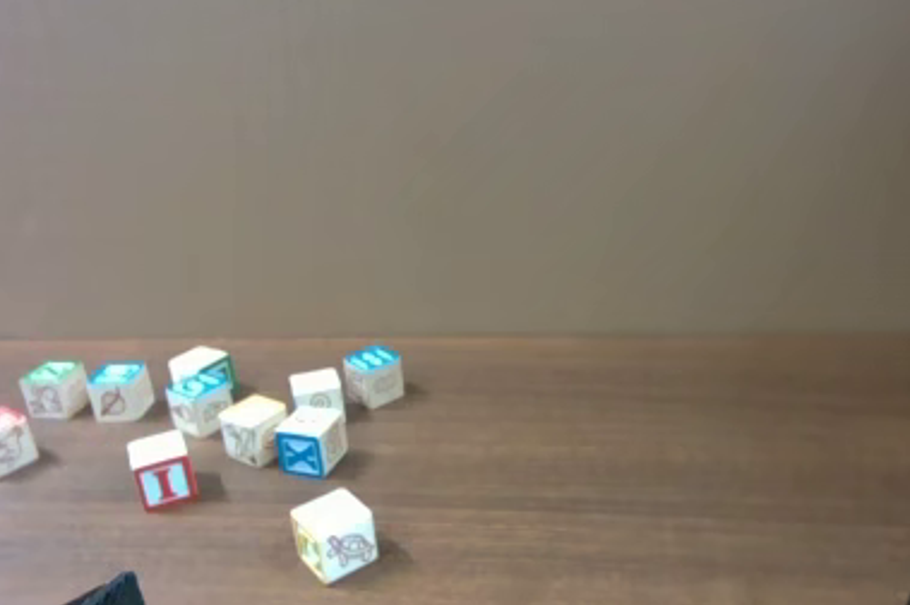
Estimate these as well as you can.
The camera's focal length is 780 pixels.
[INFO] the cream cube @ (253,421) width: 4 centimeters.
[INFO] the cream cube @ (253,421) camera depth: 47 centimeters.
[INFO] distance camera to the green-faced cube @ (56,397): 53 centimeters.
